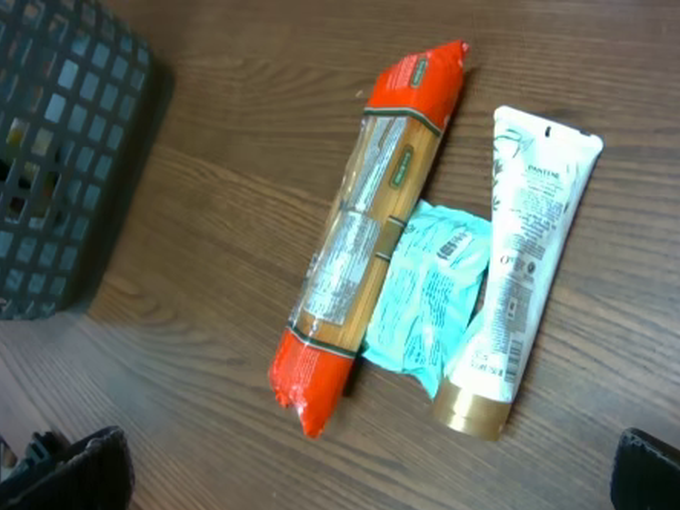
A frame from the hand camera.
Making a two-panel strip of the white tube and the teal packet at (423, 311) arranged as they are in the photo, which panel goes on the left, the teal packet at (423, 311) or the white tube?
The teal packet.
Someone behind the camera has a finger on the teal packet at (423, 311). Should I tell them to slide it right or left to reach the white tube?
Right.
